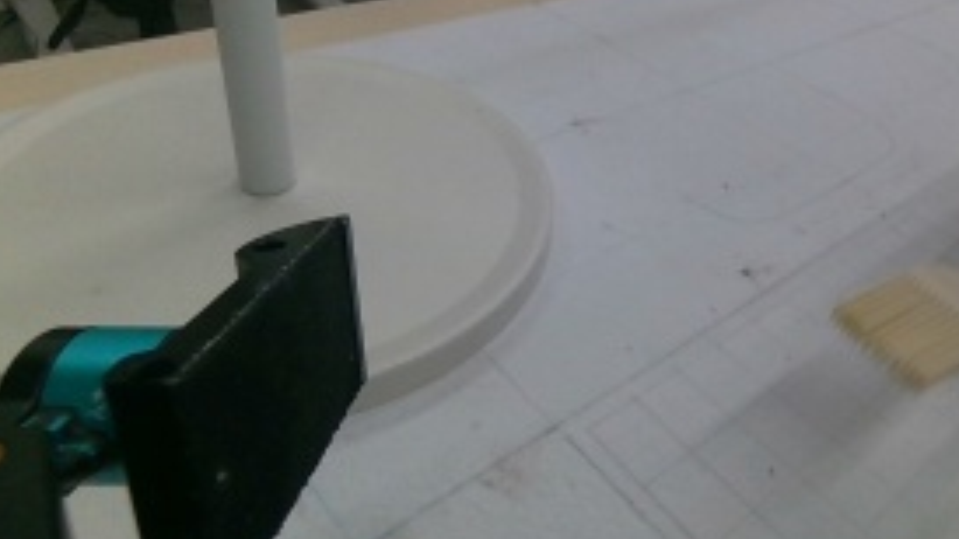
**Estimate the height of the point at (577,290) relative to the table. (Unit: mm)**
0

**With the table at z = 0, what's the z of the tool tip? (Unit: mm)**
109

